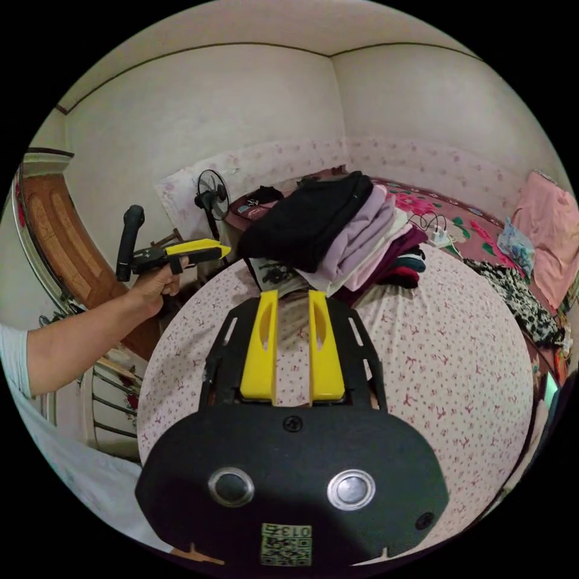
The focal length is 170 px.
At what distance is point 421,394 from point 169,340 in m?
0.857

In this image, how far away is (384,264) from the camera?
1.466 ft

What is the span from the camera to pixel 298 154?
72.05 inches

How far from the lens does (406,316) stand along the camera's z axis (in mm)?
447

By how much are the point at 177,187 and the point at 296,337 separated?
192.7cm

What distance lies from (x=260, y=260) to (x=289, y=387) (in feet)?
1.366

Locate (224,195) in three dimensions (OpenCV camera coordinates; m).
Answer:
(-0.639, -0.935, 1.372)

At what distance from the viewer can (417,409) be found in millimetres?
275

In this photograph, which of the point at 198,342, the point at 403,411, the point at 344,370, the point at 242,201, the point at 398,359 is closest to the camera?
the point at 344,370

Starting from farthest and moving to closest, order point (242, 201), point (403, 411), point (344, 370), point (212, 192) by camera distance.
point (242, 201) > point (212, 192) > point (403, 411) > point (344, 370)

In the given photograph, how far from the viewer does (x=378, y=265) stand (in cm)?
45.5

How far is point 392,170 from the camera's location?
1811 millimetres

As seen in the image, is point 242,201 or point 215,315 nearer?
point 215,315

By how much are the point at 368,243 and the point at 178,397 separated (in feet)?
2.340

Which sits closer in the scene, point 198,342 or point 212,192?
point 198,342

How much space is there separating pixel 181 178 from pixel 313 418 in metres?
2.115

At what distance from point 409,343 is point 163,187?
7.302 ft

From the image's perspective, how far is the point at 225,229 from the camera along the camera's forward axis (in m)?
1.762

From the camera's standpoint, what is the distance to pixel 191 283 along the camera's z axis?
1.419 meters

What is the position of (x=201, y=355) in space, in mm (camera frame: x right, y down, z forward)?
(-300, 202, 493)

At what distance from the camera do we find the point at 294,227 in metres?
0.413

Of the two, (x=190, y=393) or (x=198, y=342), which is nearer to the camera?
(x=190, y=393)

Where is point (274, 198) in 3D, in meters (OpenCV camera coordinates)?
(-0.190, -1.052, 1.670)
